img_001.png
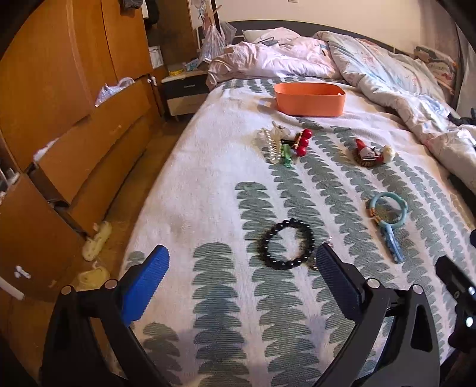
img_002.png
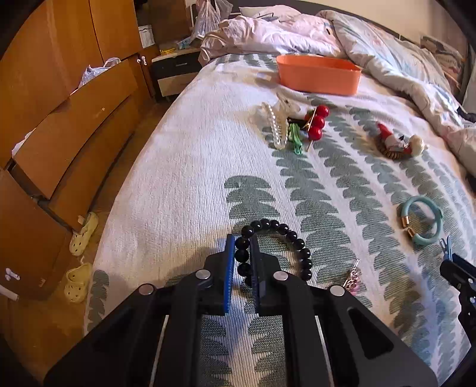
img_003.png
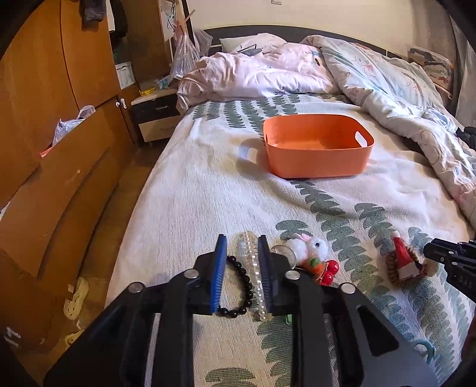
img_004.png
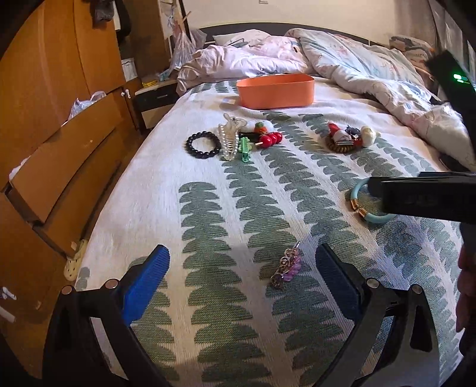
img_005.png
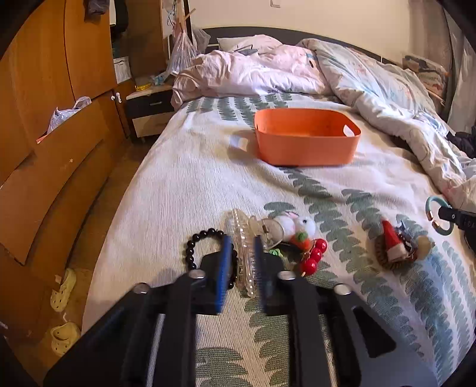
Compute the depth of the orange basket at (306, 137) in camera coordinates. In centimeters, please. Relative to the camera, the orange basket at (306, 137) sits at a depth of 26.3 cm.
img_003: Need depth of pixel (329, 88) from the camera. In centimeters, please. The camera's distance to pixel (329, 88) comes out to 66.1 cm.
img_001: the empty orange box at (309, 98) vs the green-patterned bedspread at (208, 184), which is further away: Seen from the camera, of the empty orange box at (309, 98) and the green-patterned bedspread at (208, 184) the further one is the empty orange box.
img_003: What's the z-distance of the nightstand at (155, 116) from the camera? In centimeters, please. The depth of the nightstand at (155, 116) is 117.8 cm.
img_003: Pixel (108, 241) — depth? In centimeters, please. Pixel (108, 241) lies at roughly 74.7 cm from the camera.
